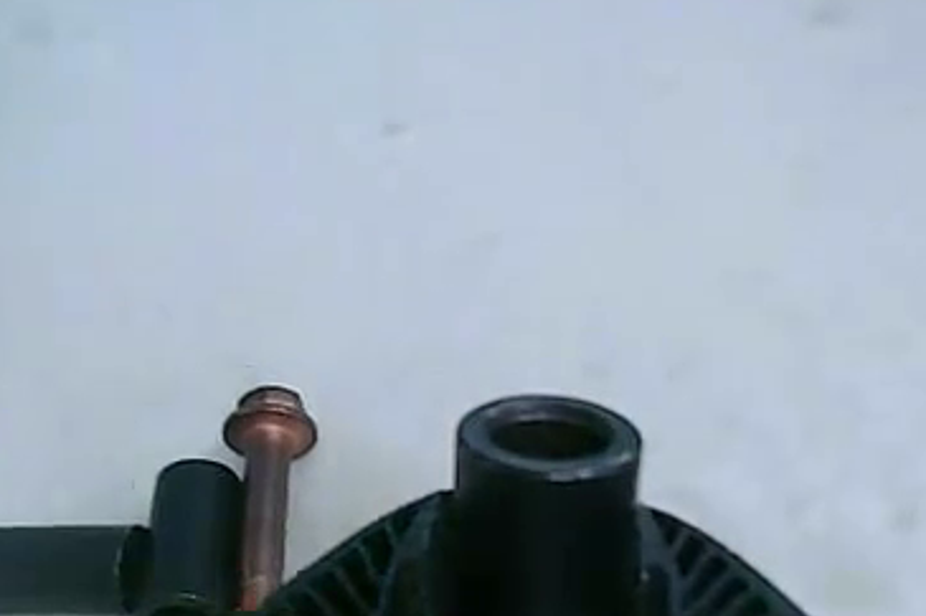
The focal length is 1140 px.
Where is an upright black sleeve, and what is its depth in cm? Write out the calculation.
Location: (546, 480)
Edges: (451, 583), (641, 588)
Size in pixels = √((641 − 451)² + (588 − 583)²) = 190 px
True size ≈ 2.1 cm
Depth = focal length × true size / size in pixels = 1140 × 2.1 / 190 = 12.6 cm
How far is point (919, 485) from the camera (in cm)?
25.3
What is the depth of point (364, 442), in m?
0.267
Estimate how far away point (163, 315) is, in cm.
30.1
